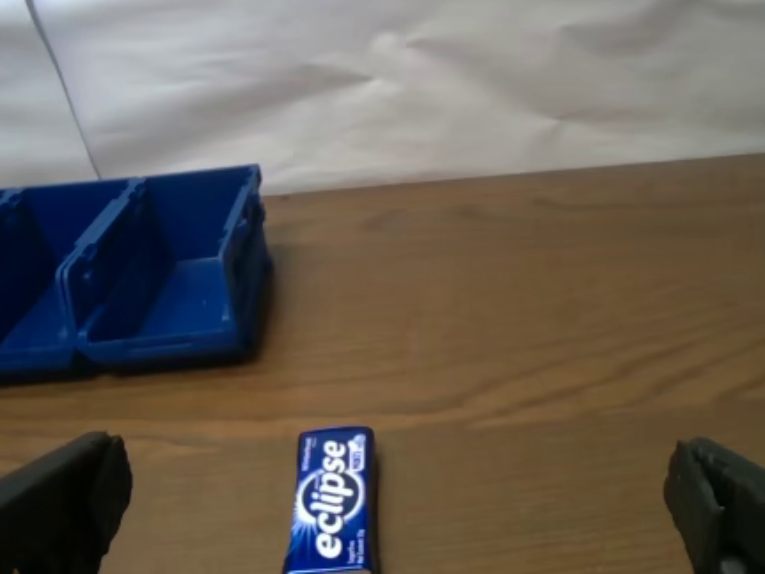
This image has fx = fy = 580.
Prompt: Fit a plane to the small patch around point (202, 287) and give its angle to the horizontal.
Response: ~1°.

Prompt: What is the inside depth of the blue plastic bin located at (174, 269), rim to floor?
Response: ~0.08 m.

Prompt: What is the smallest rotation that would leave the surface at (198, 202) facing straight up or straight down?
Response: ~90°.

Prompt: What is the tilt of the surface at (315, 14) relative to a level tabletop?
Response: ~88°.

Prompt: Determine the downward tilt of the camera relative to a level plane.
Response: ~33°.

